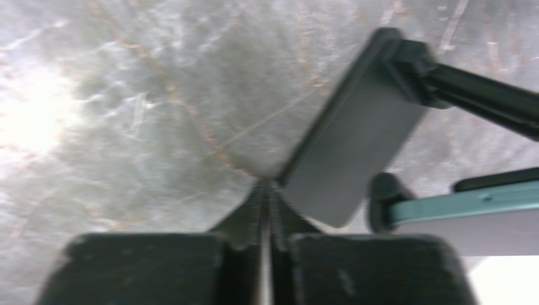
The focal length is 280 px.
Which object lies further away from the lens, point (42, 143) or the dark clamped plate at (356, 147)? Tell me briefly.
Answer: The dark clamped plate at (356, 147) is more distant.
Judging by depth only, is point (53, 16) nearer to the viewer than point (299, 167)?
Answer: Yep
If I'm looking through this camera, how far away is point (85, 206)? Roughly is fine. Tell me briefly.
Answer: Around 12 cm.
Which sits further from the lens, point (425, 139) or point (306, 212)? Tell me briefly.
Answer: Point (425, 139).
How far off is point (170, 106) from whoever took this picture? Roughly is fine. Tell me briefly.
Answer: Its depth is about 12 cm.
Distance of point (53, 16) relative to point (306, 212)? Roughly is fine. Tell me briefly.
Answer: It comes to 15 cm.
